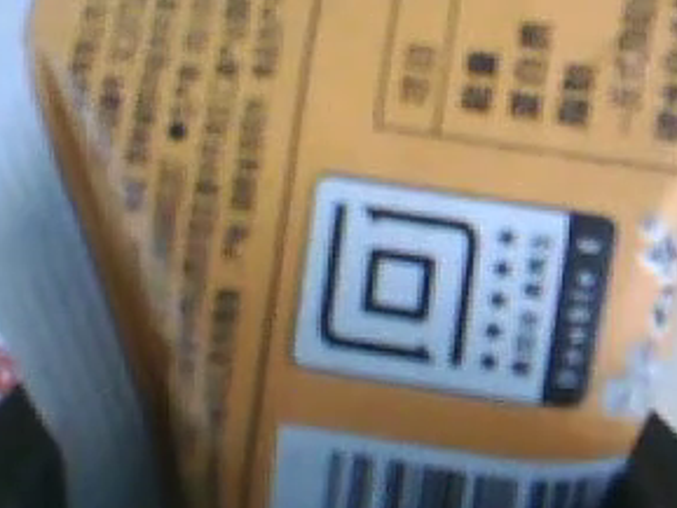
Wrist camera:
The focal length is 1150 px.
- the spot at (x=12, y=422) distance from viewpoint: 8.8 centimetres
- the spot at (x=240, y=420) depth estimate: 7.7 centimetres
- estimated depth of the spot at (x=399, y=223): 7.1 centimetres
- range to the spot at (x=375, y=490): 7.5 centimetres
